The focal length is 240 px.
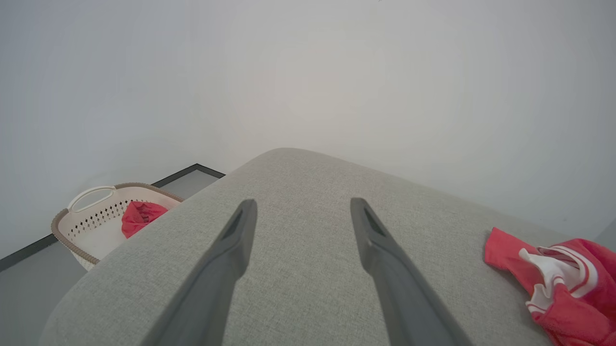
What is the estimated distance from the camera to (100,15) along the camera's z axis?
0.560 m

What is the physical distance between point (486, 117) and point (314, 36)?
483 millimetres

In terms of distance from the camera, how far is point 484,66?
0.522 meters

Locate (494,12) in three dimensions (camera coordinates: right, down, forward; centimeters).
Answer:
(38.8, -31.7, 46.4)

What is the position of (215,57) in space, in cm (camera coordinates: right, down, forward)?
(-29.9, -35.5, 76.8)

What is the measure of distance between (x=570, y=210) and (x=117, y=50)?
4.249ft

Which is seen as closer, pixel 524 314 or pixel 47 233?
pixel 524 314

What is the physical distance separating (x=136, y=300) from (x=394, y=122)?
645 millimetres

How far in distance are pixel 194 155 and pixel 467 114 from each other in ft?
3.247

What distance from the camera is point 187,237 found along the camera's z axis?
10.88 inches

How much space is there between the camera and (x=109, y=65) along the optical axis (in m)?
0.616

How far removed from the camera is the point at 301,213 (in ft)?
1.013

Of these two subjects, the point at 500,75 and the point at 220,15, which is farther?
the point at 220,15

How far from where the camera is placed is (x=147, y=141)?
79.5cm

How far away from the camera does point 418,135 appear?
0.647m

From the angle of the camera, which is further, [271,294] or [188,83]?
[188,83]

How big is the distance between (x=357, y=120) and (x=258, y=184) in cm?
42.4

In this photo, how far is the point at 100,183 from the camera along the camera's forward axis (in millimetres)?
692

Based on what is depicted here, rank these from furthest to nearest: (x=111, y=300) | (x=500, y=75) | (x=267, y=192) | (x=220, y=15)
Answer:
(x=220, y=15), (x=500, y=75), (x=267, y=192), (x=111, y=300)

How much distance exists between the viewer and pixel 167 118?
83.8 centimetres

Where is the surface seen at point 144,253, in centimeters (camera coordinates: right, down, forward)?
(-18.2, 9.9, 26.0)

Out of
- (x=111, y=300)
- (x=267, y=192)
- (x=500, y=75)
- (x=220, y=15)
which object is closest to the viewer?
(x=111, y=300)

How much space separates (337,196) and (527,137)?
1.801 ft
